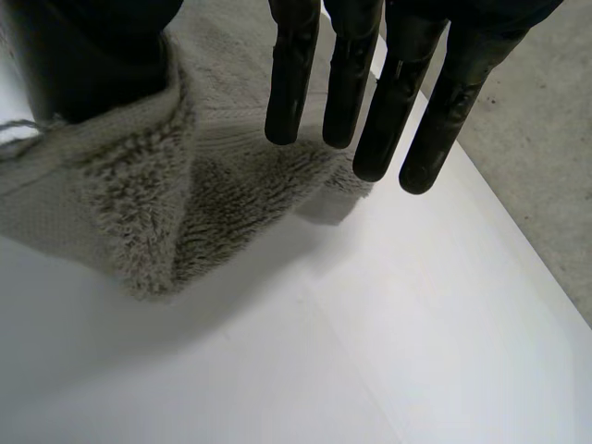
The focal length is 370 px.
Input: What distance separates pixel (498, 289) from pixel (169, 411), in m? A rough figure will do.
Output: 0.35 metres
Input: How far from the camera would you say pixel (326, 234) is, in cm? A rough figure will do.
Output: 21 centimetres
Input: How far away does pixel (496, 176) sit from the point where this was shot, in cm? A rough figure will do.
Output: 60 centimetres
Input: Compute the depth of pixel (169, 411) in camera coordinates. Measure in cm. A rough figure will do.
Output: 11 centimetres
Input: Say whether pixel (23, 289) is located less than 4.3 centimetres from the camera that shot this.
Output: No
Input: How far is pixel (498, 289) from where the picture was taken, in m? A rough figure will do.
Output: 0.36 metres
